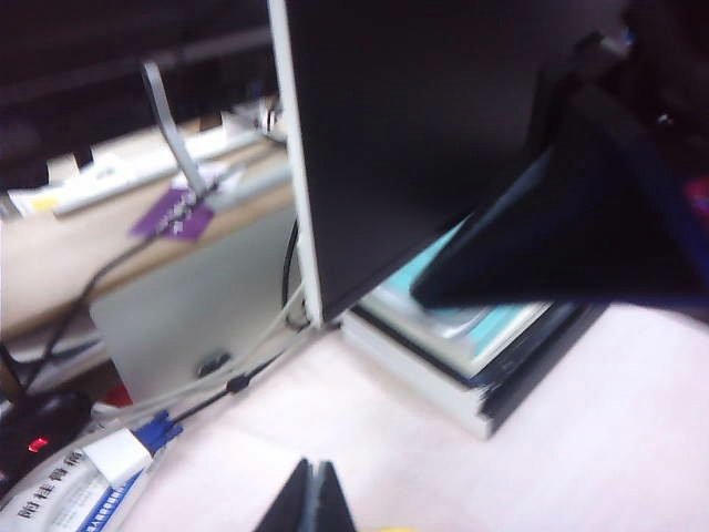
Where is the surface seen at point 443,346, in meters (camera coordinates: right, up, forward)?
(0.081, -0.081, 0.512)

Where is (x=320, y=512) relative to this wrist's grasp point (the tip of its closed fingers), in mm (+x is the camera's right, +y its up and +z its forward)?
(2, -2, -13)

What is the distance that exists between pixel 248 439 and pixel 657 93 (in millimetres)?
499

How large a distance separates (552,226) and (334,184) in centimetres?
21.0

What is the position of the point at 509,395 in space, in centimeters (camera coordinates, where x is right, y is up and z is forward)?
(14.8, -13.0, 51.4)

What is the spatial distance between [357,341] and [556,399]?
0.23 m

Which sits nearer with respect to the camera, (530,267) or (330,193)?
(530,267)

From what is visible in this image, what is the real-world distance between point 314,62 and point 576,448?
43.7 cm

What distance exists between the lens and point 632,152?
0.11 metres

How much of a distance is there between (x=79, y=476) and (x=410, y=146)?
1.366ft

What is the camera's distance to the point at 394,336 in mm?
553

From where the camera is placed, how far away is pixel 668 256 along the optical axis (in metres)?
0.13

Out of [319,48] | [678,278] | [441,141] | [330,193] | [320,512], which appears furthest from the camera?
[441,141]

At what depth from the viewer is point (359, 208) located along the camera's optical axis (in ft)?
1.18

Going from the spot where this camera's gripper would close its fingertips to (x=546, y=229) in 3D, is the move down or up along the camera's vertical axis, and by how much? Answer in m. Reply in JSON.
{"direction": "up", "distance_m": 0.048}

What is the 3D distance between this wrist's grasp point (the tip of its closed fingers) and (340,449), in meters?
0.44

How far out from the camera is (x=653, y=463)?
48.3 centimetres

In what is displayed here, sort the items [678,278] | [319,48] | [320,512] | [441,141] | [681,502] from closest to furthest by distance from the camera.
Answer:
[320,512]
[678,278]
[319,48]
[441,141]
[681,502]

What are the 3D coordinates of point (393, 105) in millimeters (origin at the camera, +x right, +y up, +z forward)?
(20, 108, 337)

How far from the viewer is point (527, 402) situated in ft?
1.78

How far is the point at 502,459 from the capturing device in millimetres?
493

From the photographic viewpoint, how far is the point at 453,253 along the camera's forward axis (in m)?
0.15

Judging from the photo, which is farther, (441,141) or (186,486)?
(186,486)

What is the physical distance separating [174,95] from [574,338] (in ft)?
1.81

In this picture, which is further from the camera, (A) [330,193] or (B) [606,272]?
(A) [330,193]

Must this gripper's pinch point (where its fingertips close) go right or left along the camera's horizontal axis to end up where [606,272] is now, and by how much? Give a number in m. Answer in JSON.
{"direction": "right", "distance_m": 0.074}

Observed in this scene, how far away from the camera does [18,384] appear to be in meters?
0.48
